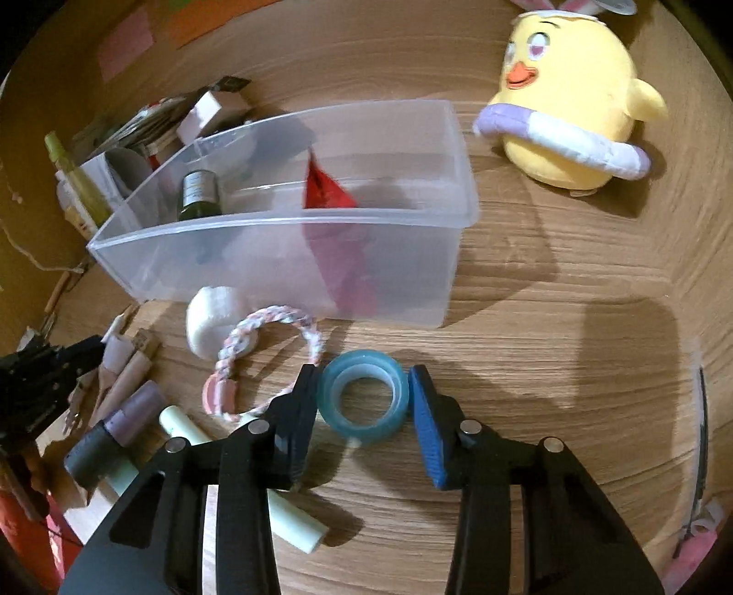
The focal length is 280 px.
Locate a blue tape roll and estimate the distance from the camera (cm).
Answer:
[364, 398], 12.8 cm

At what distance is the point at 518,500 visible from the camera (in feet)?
0.28

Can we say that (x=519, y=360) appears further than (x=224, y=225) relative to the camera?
Yes

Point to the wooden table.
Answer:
[550, 366]

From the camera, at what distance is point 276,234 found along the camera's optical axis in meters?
0.10

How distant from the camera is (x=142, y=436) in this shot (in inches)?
5.03

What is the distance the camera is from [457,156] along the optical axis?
0.352 feet

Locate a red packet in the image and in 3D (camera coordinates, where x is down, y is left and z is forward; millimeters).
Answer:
(328, 192), at (-55, 16, 133)

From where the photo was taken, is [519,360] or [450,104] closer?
[519,360]

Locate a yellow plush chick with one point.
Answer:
[573,110]

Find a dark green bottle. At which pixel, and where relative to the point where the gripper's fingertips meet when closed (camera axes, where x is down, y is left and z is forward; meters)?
[198, 195], offset (-0.128, 0.137, 0.068)

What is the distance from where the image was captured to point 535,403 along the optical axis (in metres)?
0.11

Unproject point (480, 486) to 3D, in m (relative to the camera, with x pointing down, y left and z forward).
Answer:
(0.043, -0.029, 0.053)

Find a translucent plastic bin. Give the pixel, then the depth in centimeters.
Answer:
(284, 256), 11.7 centimeters

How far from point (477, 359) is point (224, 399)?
0.13 m

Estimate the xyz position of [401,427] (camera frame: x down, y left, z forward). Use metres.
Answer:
(0.055, -0.018, 0.117)

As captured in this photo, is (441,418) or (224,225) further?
(224,225)

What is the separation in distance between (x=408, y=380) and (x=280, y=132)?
0.23 m

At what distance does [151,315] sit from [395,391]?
207mm

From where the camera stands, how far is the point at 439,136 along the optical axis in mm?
196

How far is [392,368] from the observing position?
4.63 inches

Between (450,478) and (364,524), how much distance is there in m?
0.06

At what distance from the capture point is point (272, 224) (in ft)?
0.33
